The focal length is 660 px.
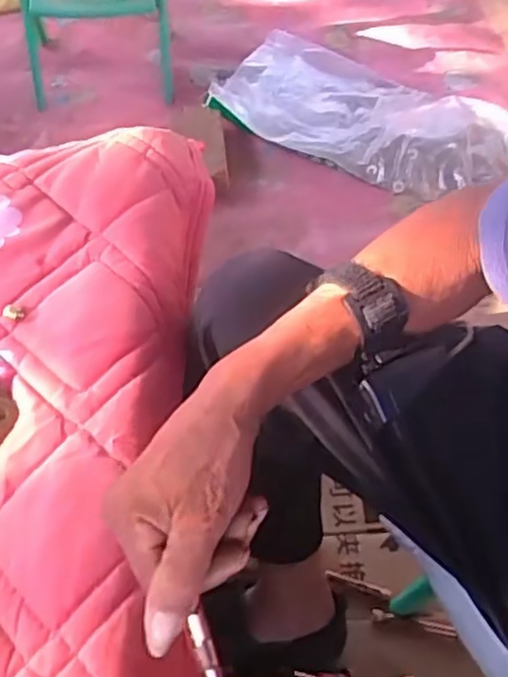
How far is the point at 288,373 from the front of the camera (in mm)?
396

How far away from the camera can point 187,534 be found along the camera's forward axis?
338 mm

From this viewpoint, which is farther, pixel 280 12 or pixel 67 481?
pixel 280 12

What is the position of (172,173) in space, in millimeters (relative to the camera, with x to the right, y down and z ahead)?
(-75, -153, 602)

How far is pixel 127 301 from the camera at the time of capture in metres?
0.515

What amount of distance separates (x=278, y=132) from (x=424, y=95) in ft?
1.615

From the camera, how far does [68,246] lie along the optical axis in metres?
0.541

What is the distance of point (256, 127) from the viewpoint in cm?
147.9

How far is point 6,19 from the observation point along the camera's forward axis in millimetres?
1838

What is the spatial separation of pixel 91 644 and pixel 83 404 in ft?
0.486

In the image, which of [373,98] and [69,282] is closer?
[69,282]

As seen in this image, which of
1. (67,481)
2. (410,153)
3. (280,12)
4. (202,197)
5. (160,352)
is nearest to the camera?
(67,481)

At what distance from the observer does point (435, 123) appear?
4.949 ft

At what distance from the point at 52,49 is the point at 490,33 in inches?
51.28

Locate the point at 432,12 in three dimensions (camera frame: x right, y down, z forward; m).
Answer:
(0.579, -1.058, 2.048)

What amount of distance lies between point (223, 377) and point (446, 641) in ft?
2.023

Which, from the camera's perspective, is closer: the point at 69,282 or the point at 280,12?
the point at 69,282

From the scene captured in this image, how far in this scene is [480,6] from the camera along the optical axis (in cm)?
207.4

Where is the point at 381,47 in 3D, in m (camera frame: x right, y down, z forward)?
(0.377, -0.856, 1.873)

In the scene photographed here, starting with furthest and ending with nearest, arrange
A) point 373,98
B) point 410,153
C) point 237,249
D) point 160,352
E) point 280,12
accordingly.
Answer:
point 280,12
point 373,98
point 410,153
point 237,249
point 160,352

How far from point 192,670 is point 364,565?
0.562 m

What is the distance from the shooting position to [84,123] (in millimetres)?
1513

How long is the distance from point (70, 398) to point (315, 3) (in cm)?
198.7
